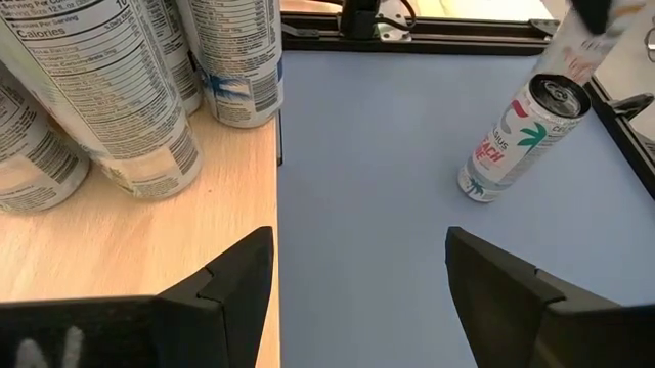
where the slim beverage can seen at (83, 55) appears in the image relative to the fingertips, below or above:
above
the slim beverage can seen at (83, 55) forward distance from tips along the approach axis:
34 mm
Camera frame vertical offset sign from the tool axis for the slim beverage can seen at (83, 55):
up
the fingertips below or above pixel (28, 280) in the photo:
above
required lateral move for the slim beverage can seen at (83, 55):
left
